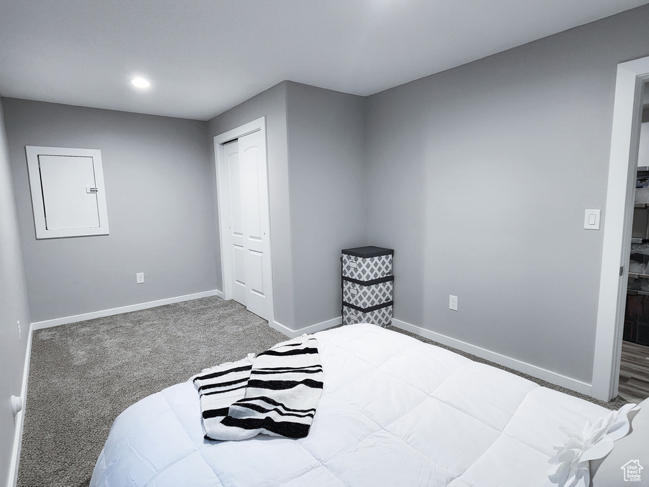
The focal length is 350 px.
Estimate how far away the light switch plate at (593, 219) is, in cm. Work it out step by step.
Opposite edges: (592, 209), (592, 230)
Real span ≈ 13.1 cm
Apparent span = 230 - 209 = 21 px
Distance from the camera = focal length * real span / apparent span = 350 * 13.1 / 21 = 218.3 cm
